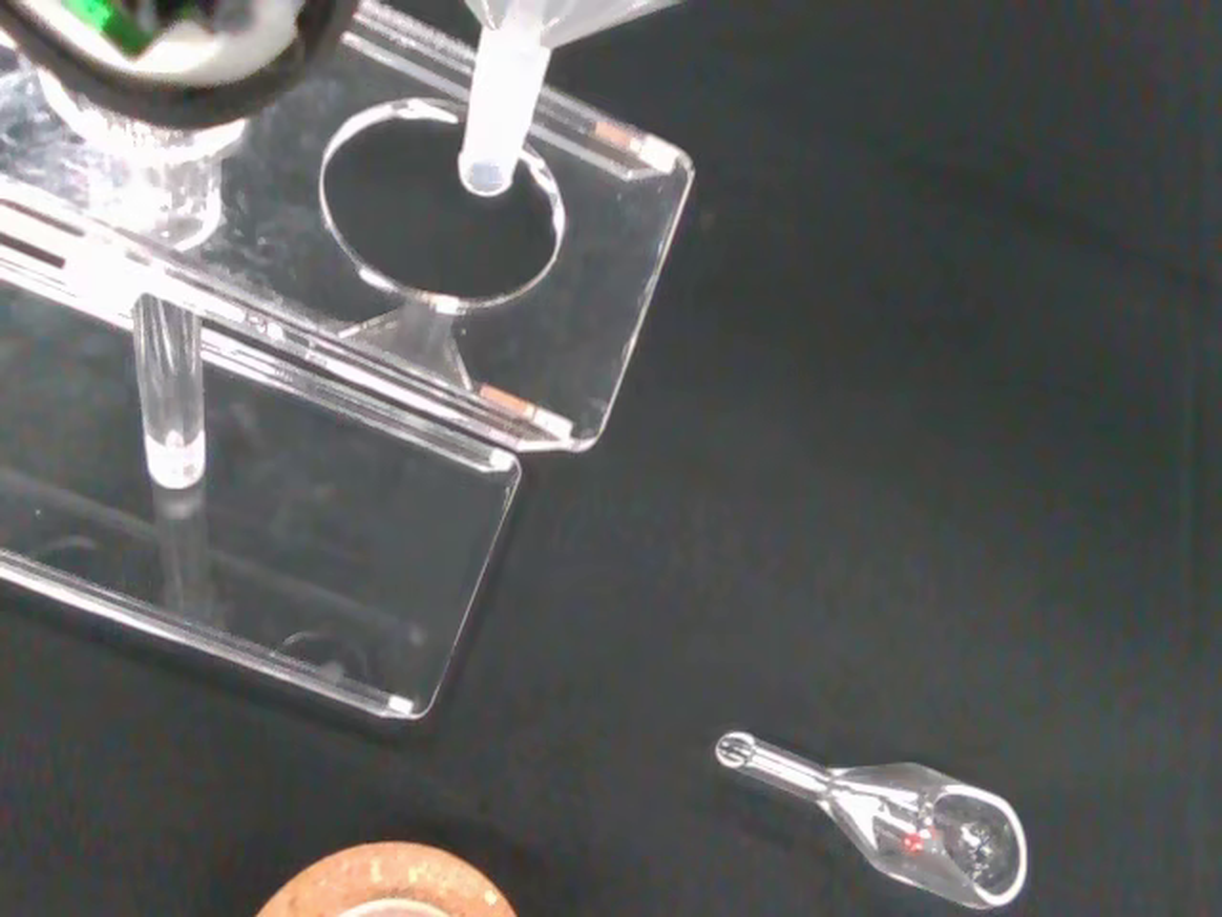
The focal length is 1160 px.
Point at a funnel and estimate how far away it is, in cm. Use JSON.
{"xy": [948, 839], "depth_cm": 38.2}
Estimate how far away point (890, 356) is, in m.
0.471
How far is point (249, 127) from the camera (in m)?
0.218
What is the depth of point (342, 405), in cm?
39.2
